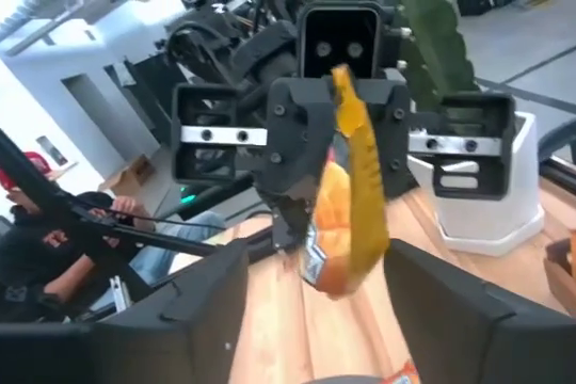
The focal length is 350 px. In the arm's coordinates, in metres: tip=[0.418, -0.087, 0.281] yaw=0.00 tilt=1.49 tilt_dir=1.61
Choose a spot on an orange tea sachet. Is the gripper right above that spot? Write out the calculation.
Orange tea sachet: at (349, 203)
Going straight down, the gripper lands: below the image
Error right in the image ~ 0.015 m
Error up in the image ~ -0.010 m, ignoring height (the point only appears above the landing spot because of the viewpoint)
Image right, in the arm's axes = (cos(yaw), sin(yaw)) = (cos(0.00), sin(0.00)) = (1.000, 0.000)
Image up, in the arm's axes = (-sin(yaw), cos(yaw)) = (0.000, 1.000)
Move = error right * image right + error up * image up = 0.015 * (1.000, 0.000) + (-0.010) * (0.000, 1.000) = (0.015, -0.010) m
Target = tip + move = (0.418, -0.087) + (0.015, -0.010) = (0.433, -0.097) m
Distance to move = sqrt(0.015**2 + (-0.010)**2) = 0.018 m
Lined up (within 0.02 m)? 0.018 < 0.02, so yes
